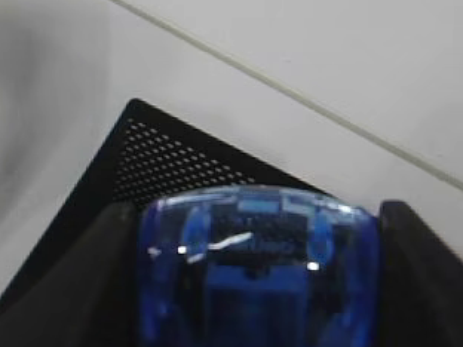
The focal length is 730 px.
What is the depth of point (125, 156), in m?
0.171
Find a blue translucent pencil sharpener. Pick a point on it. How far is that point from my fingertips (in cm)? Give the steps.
Where the fingertips would meet: pixel (250, 223), depth: about 12.1 cm
Blue translucent pencil sharpener: pixel (257, 278), depth: about 10.1 cm
Forward = object depth - fingertip depth = 10.1 - 12.1 = -2.0 cm
Right of the fingertips: about 0.1 cm
Down from the fingertips: about 0.3 cm
Straight-line distance = sqrt(forward^2 + right^2 + down^2) = sqrt((-2.0)^2 + 0.1^2 + 0.3^2) = 2.0 cm
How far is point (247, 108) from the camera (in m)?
0.299
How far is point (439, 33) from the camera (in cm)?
34.4
